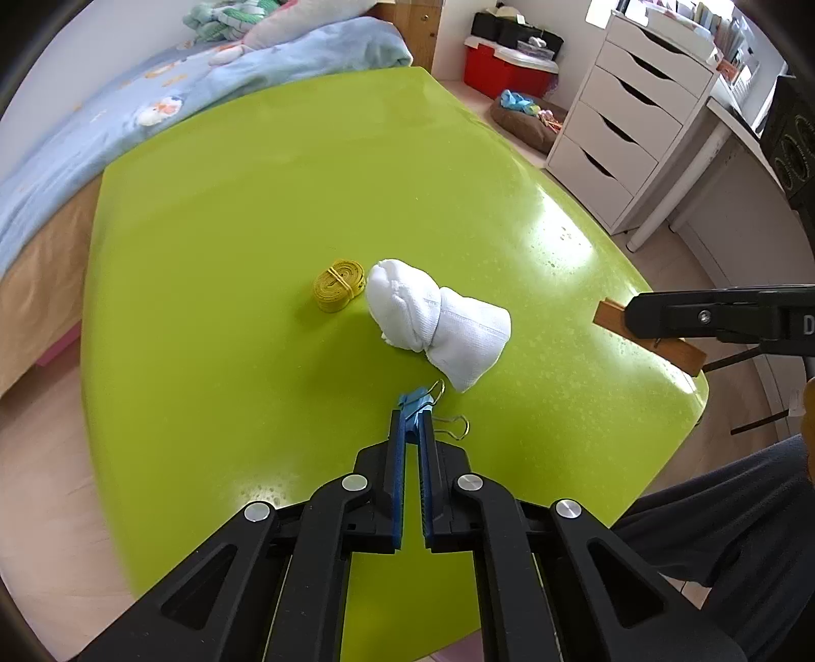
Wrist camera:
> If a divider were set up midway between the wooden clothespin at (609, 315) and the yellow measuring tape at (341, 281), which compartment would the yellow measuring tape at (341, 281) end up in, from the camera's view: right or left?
Left.
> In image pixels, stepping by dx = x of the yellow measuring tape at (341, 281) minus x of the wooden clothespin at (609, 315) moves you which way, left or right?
Left.
